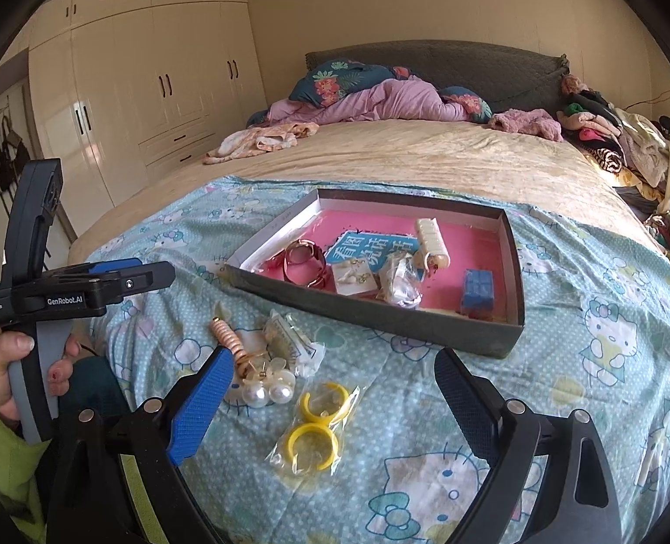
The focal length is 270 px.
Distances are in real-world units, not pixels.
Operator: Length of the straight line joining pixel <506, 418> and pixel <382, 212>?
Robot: Looks like 37.0 cm.
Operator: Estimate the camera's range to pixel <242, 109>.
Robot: Somewhere near 232.5 cm.
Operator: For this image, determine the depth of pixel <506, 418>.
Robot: Maybe 6.2 cm.
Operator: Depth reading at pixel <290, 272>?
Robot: 31.5 cm from the camera.
